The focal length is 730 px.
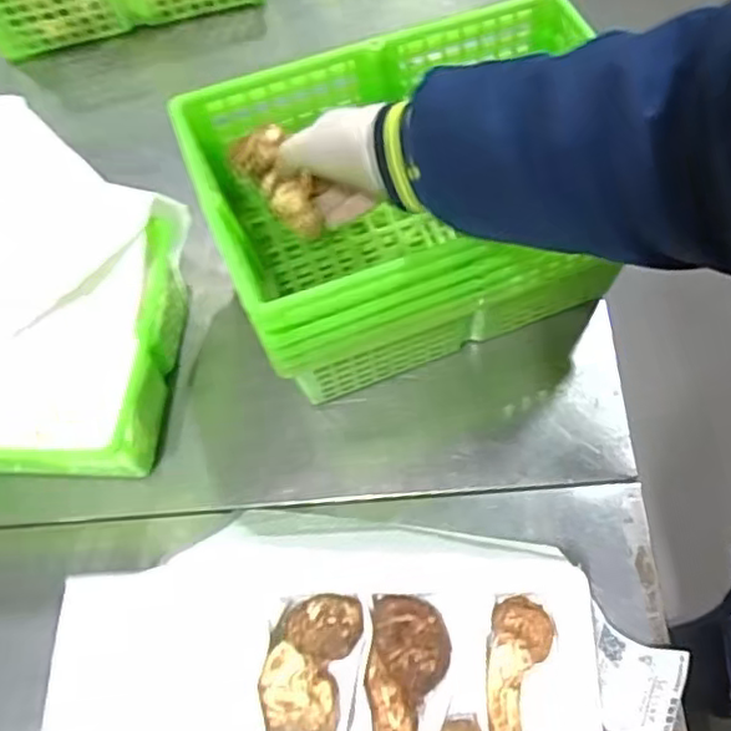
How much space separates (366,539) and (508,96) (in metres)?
0.325

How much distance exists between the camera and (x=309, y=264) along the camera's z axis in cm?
62.9

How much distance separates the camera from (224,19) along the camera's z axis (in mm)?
909

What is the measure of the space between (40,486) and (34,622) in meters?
0.117

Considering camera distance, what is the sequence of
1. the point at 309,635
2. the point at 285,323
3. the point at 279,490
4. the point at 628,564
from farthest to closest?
the point at 279,490 → the point at 628,564 → the point at 285,323 → the point at 309,635

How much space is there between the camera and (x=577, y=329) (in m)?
0.680

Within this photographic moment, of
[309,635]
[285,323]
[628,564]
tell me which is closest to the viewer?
[309,635]

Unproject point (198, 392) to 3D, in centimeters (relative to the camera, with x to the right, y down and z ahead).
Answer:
(-14.1, 2.6, 66.2)

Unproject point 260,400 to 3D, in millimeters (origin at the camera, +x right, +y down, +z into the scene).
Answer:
(-89, 33, 668)

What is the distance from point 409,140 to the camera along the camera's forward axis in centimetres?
47.4

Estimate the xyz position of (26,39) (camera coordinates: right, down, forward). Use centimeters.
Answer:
(-36.1, -35.3, 87.3)

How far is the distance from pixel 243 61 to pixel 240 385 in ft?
1.405

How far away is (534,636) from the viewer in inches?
17.37

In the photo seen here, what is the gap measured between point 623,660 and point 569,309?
1.071 ft

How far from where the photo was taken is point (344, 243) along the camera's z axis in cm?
63.5

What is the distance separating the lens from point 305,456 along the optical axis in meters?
0.642

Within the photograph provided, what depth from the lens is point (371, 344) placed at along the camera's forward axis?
57.7 cm

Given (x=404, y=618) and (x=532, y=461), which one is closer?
(x=404, y=618)

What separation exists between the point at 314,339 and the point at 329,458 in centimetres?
14.1

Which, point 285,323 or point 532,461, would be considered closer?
point 285,323

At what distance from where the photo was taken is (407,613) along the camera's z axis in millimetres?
454

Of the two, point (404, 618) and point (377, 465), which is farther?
point (377, 465)

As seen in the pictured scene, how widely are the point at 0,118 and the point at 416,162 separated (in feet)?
1.281
